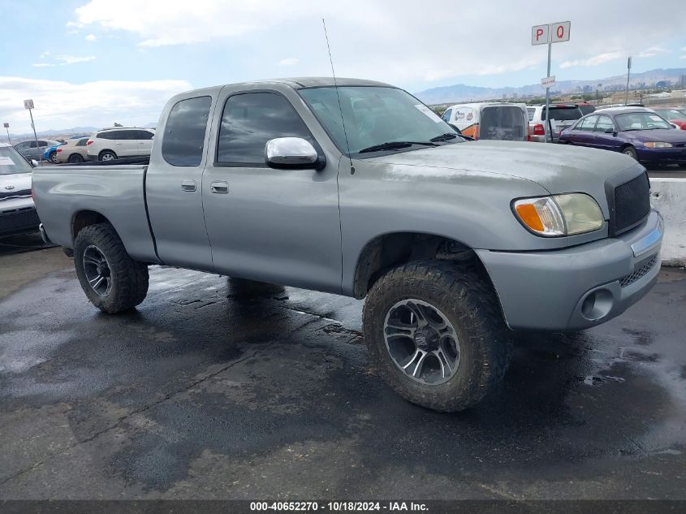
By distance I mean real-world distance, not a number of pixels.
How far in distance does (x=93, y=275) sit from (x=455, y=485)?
424 centimetres

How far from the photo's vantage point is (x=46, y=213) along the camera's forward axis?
231 inches

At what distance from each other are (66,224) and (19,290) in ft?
5.83

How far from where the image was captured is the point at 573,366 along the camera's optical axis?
4.01m

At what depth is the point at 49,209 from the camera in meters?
5.82

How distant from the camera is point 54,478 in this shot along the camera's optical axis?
9.93ft

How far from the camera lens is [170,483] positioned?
2.93m

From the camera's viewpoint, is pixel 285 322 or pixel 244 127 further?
pixel 285 322

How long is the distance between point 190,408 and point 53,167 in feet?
10.8

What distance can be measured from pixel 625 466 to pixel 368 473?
1.22m

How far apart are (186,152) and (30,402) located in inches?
81.2

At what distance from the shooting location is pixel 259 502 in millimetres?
2754

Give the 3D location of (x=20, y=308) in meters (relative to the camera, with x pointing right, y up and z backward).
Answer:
(-3.27, -0.53, -6.12)

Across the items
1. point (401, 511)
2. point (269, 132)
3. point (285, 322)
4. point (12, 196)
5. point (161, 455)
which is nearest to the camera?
point (401, 511)

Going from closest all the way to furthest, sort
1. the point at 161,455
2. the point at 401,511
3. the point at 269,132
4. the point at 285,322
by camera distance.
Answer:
1. the point at 401,511
2. the point at 161,455
3. the point at 269,132
4. the point at 285,322

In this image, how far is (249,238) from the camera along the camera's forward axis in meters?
4.17

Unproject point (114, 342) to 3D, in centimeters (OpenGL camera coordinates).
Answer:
(-188, -70, -495)

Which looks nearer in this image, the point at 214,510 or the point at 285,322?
the point at 214,510

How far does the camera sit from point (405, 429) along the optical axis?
3.32 meters

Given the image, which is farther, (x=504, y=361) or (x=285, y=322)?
(x=285, y=322)

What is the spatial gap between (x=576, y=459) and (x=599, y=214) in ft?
4.07

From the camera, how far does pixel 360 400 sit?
369 cm

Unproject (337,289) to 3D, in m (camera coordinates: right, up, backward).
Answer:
(-0.04, -0.21, -3.83)
